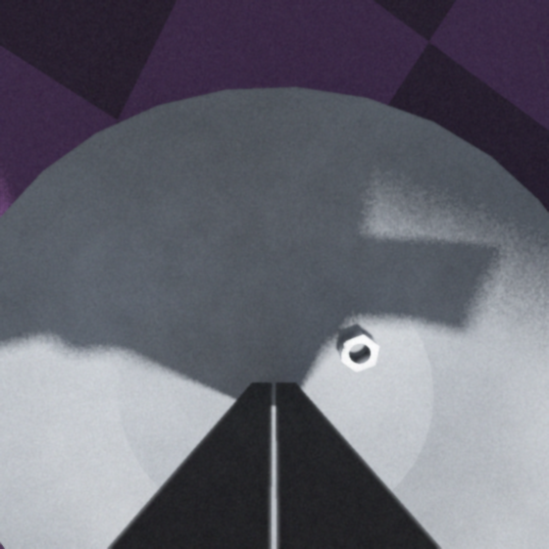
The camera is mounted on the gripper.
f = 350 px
> What's the depth of the nut at column 361, row 359 in this frame?
Around 10.1 cm
> Check whether the distance from the camera to the plate at column 269, row 288 is below 5.3 cm.
No
> depth of the point at column 538, row 96
Around 9.1 cm
